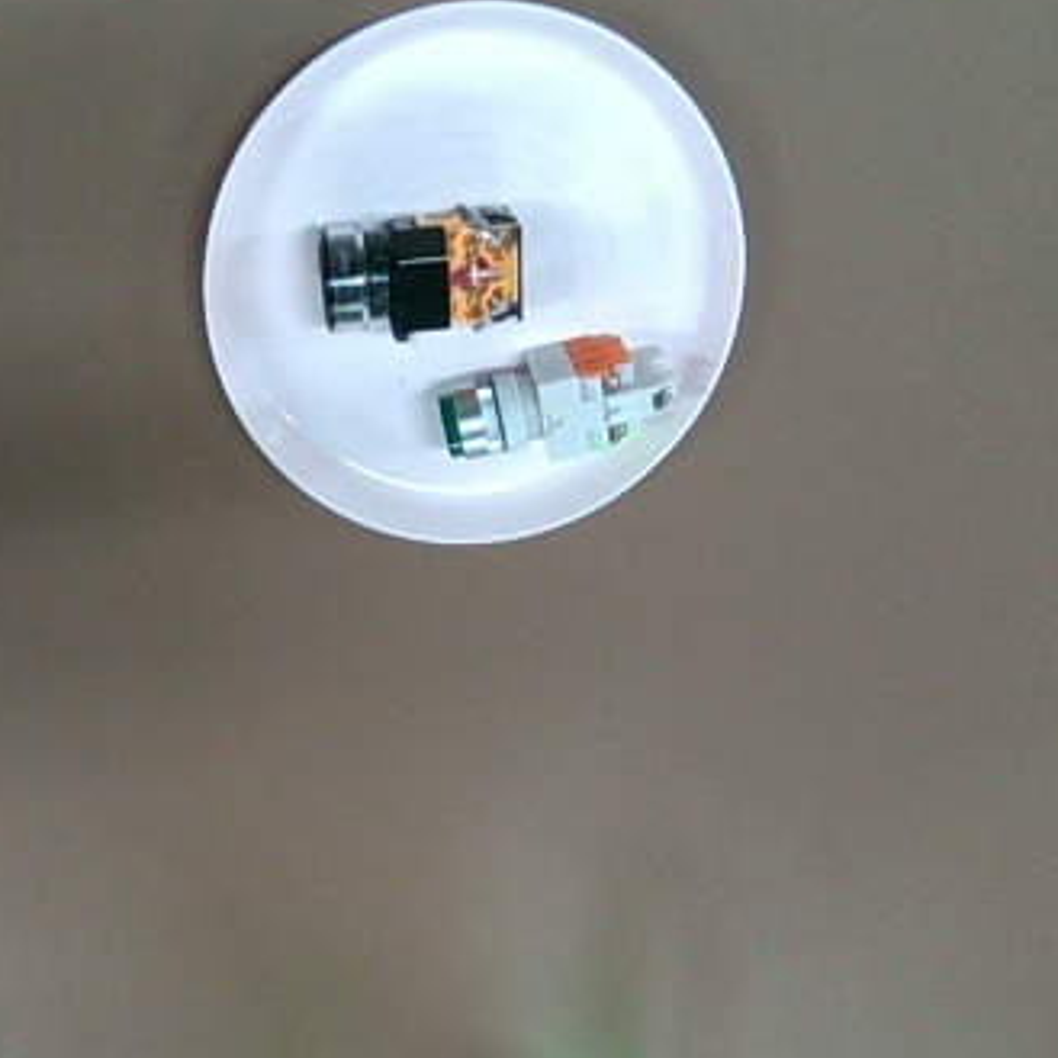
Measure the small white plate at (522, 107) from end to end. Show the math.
True size ≈ 18.4 cm
Edge pixels: (278, 467), (667, 79)
Size in the image = sqrt((667 - 278)^2 + (467 - 79)^2) = 549 px
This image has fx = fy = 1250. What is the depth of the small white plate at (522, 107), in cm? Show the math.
Distance = focal length * true size / size in the image = 1250 * 18.4 / 549 = 41.9 cm
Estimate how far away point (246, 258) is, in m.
0.423
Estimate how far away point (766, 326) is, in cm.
45.3
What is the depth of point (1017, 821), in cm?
58.8
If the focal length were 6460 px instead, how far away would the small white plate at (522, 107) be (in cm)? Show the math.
Distance = focal length * true size / size in the image = 6460 * 18.4 / 549 = 216.5 cm
